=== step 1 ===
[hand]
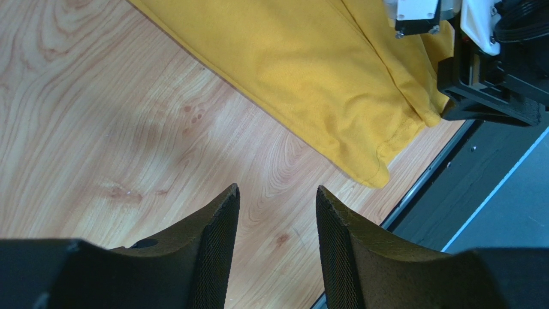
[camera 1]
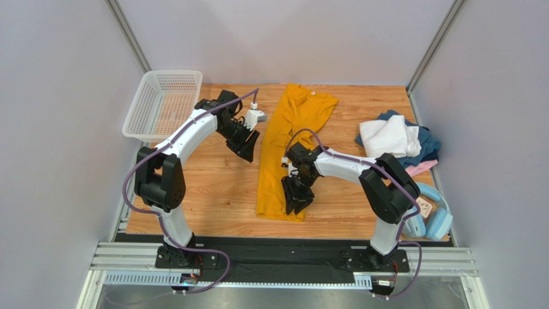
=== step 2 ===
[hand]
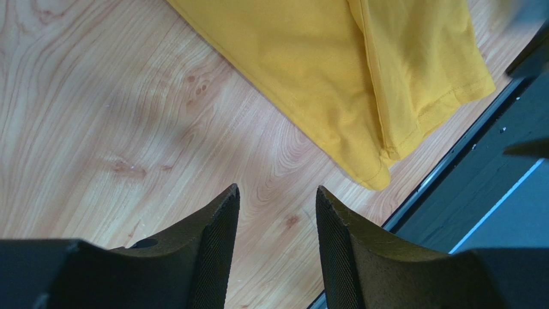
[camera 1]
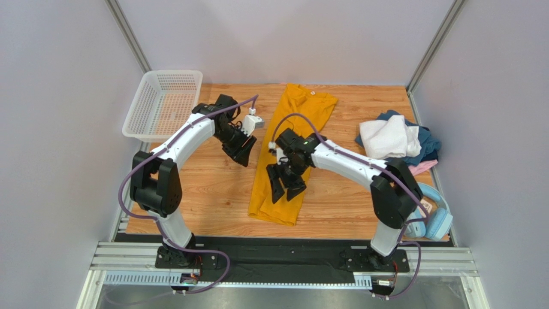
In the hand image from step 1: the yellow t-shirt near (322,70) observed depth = 25.2 centimetres
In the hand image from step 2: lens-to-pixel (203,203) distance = 26.1 centimetres
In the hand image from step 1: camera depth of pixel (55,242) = 3.4 centimetres
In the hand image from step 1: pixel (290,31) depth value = 22.9 centimetres
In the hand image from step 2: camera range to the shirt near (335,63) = 23.9 centimetres
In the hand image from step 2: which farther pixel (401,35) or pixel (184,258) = pixel (401,35)
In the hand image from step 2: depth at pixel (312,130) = 25.9 centimetres
